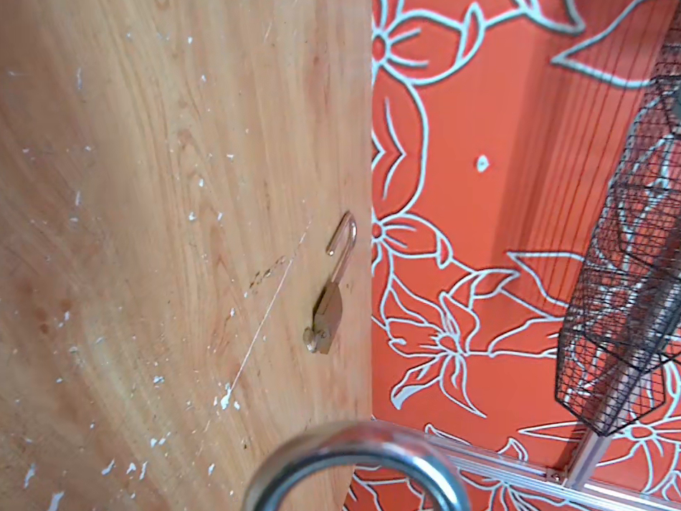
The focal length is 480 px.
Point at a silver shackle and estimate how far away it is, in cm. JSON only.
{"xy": [404, 448], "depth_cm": 7.8}
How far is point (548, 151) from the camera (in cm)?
55.3
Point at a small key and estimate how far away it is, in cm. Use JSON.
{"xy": [318, 335], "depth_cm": 48.2}
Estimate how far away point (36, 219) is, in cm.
16.6
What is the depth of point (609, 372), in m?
0.71
